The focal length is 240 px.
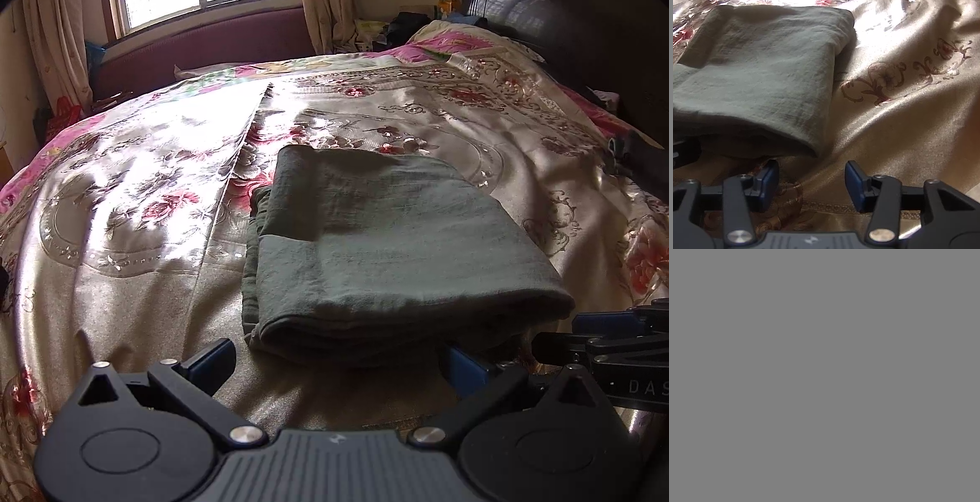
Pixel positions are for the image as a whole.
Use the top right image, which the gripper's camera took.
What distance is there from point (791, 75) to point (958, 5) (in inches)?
13.02

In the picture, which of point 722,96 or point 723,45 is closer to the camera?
point 722,96

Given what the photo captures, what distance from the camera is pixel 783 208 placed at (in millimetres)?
168

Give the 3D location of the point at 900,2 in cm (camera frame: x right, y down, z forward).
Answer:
(12.0, -19.0, 33.3)

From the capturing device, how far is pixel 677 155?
14.1 cm

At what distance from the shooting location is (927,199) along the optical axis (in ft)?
0.254

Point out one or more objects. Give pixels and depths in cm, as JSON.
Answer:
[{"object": "pants", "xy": [762, 72], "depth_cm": 21.6}, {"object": "shiny floral bedspread", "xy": [927, 85], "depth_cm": 22.1}]

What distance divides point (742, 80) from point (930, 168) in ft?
0.590

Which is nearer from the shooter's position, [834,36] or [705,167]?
[705,167]

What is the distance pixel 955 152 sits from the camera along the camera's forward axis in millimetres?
178

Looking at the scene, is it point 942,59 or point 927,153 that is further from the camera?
point 942,59

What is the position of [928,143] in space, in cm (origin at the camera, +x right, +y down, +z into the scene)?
(8.3, 1.7, 18.4)

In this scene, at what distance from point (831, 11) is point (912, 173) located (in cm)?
21.9

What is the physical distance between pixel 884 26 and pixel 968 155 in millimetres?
201

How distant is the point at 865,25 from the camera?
31.1 centimetres

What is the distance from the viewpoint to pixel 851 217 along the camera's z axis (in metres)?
0.163

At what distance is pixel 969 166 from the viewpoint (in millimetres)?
174

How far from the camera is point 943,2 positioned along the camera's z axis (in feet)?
1.014
